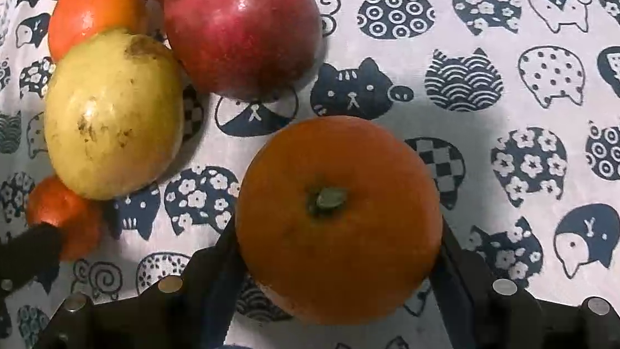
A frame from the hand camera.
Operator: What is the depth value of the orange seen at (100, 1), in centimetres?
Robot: 13.3 cm
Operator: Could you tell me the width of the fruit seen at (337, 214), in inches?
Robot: 2.2 in
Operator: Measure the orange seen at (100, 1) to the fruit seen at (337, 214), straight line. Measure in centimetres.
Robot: 15.7 cm
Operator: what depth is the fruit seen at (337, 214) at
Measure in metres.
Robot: 0.079 m
